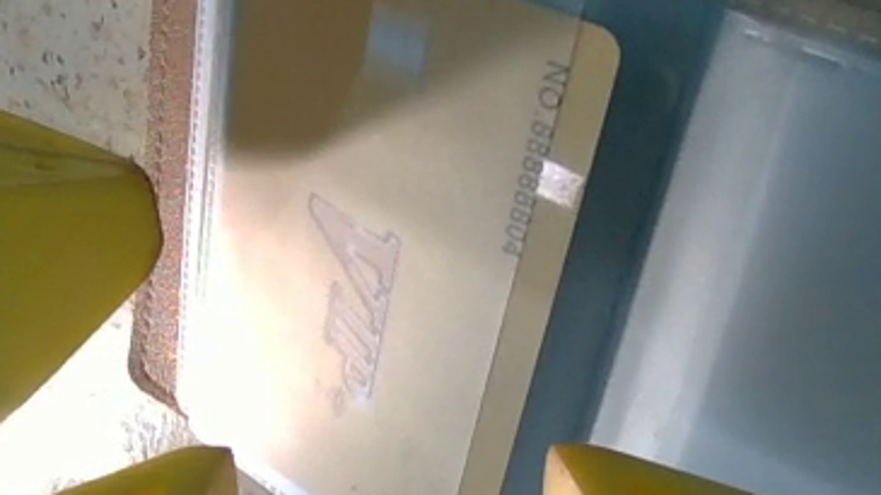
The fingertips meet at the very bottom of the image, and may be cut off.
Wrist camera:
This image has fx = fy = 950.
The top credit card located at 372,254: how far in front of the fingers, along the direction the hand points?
1.5 inches

